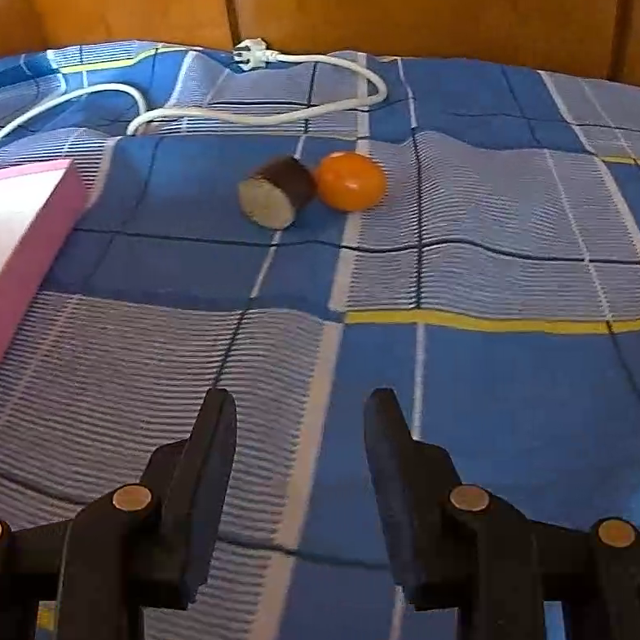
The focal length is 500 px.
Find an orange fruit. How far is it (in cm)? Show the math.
Pixel: (352, 183)
Edges: (316, 186), (385, 176)
Apparent size = √((385 - 316)² + (186 - 176)²) = 70 px
True size ≈ 3.9 cm
Distance = focal length × true size / apparent size = 500 × 3.9 / 70 = 27.9 cm
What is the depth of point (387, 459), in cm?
9.5
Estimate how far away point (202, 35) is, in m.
0.467
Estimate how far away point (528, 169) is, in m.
0.297
